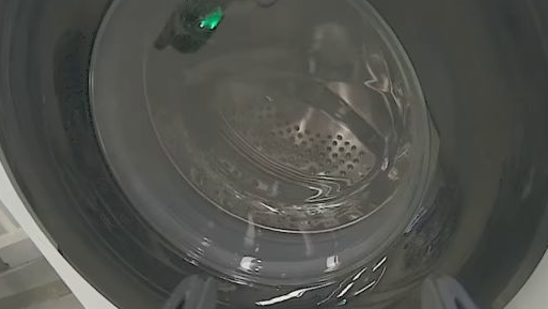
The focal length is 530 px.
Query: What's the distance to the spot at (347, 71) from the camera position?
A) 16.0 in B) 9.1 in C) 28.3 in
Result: A
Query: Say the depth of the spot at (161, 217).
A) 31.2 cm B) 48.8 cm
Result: B
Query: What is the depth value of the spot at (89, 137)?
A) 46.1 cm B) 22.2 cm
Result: A
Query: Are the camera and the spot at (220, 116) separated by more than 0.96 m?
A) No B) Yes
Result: A
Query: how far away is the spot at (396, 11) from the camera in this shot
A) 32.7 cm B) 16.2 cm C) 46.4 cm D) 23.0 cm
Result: A
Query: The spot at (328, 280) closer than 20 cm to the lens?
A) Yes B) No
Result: B
